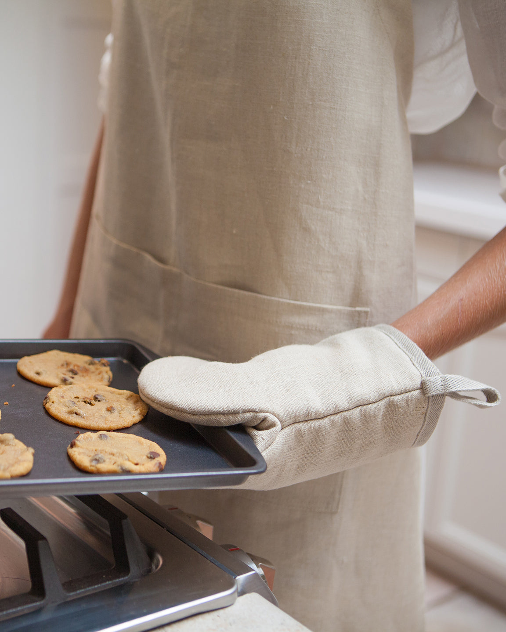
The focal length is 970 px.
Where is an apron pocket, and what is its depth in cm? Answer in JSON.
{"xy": [192, 308], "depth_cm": 105.3}
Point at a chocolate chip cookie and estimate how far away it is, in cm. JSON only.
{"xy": [94, 406], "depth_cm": 86.0}
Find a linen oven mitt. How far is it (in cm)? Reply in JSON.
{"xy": [316, 400], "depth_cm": 82.9}
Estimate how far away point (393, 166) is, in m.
0.994
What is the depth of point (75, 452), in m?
0.768
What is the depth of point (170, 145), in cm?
105.5
